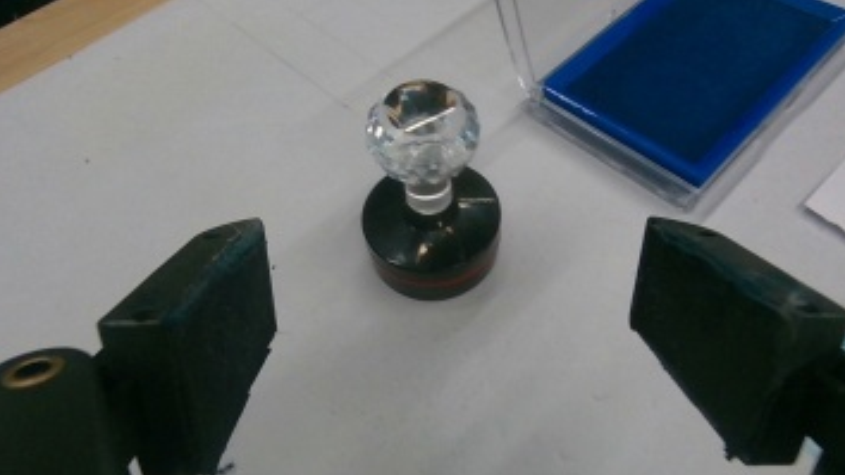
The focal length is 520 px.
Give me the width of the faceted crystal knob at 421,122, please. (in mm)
32 mm
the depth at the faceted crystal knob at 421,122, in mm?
152 mm
